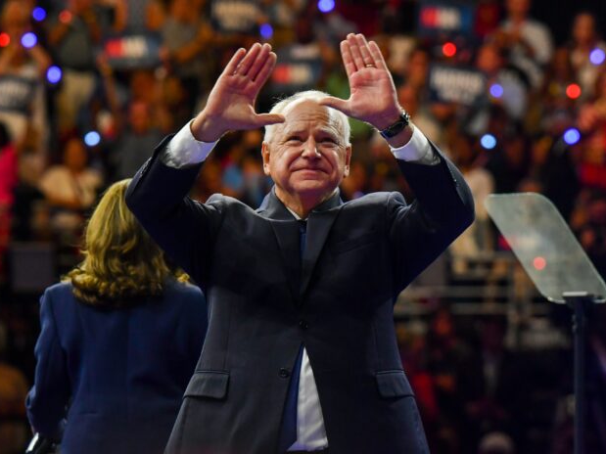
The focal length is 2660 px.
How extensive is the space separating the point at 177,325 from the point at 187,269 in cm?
178

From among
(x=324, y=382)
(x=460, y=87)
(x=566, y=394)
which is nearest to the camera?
(x=324, y=382)

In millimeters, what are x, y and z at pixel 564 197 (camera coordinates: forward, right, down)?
(19959, 1958, -224)

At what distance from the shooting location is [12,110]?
69.4 ft

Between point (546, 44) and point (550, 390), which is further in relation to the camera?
point (546, 44)

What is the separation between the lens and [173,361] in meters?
8.64

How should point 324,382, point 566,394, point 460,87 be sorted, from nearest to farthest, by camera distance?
point 324,382, point 566,394, point 460,87

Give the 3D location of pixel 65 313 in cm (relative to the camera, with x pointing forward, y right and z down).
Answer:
(875, -78, 28)

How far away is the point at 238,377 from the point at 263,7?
17518 millimetres

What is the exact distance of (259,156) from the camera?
21.0 m

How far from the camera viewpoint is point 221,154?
70.8 ft

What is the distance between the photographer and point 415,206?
6735 millimetres

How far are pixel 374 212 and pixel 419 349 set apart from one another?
10950mm

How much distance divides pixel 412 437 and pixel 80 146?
14240 mm

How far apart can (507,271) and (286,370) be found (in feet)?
44.4

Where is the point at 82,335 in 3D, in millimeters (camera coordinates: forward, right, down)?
(8701, -720, 353)

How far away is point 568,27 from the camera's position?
2880cm

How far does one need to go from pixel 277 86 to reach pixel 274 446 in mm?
15751

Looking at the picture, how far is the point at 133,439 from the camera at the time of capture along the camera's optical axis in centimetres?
851

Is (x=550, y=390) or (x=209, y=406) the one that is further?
(x=550, y=390)

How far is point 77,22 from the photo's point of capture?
23.0m

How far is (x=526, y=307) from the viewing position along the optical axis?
64.1ft

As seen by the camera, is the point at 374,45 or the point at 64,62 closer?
the point at 374,45
